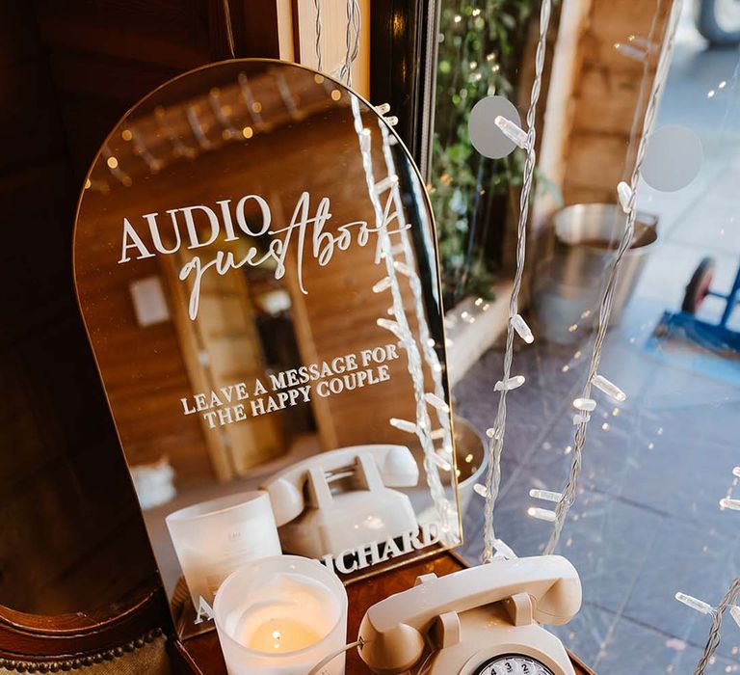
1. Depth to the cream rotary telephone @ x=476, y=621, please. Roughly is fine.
94 cm
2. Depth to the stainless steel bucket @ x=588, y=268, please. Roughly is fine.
232 cm
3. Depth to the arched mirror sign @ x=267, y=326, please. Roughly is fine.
98 cm
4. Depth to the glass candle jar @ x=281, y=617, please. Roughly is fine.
98 cm
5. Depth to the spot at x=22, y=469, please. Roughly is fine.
125 cm
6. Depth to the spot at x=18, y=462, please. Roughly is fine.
124 cm
